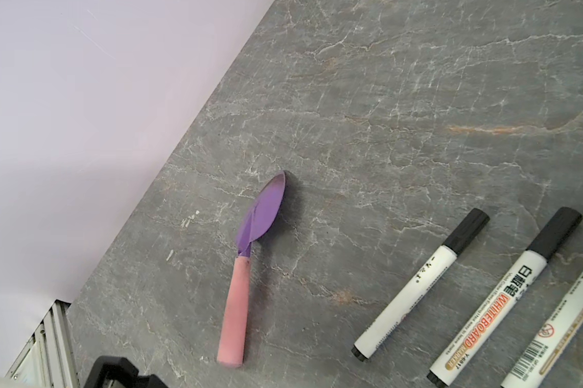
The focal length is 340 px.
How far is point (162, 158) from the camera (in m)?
0.62
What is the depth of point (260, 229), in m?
0.36
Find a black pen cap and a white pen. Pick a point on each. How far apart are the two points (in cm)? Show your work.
Black pen cap: pixel (565, 220), depth ≈ 21.9 cm
White pen: pixel (367, 343), depth ≈ 26.2 cm
Gap in the image plane ≈ 14.1 cm
Depth gap = 26.2 - 21.9 = 4.3 cm
Total distance = sqrt(gap in the image plane^2 + depth gap^2) = sqrt(14.1^2 + 4.3^2) = 14.7 cm
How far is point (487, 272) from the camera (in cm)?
23.8
